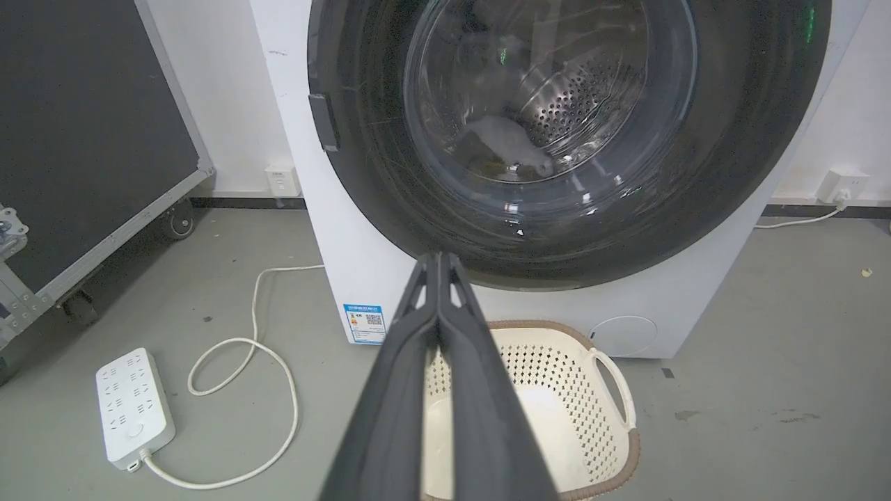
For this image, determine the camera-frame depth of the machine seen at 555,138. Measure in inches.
It's 17.2 inches away.
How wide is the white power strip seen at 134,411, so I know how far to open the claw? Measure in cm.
11.3 centimetres, roughly.
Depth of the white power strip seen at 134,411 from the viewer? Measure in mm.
Around 576 millimetres.
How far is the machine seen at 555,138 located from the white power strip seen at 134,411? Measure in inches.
Roughly 32.6 inches in a straight line.
